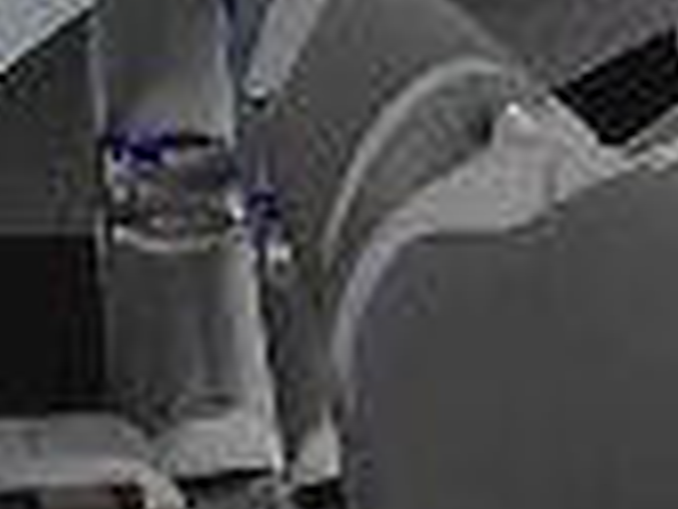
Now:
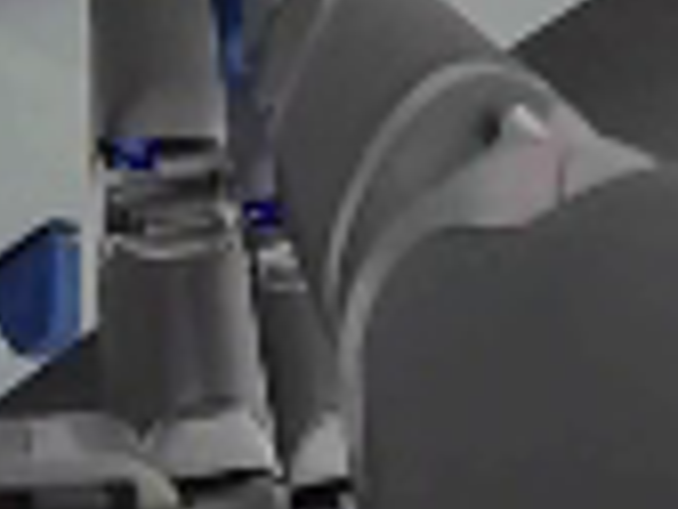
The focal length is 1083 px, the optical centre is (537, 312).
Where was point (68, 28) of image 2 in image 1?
out of view
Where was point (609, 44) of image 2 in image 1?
out of view
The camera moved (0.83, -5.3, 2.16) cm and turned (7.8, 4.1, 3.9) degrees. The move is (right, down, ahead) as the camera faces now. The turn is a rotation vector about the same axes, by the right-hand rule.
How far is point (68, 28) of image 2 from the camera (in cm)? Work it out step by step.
Match in image 1: out of view, so can't triangulate
Estimated depth ≈ 15.7 cm
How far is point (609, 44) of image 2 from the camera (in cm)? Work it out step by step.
Match in image 1: out of view, so can't triangulate
Estimated depth ≈ 31.5 cm
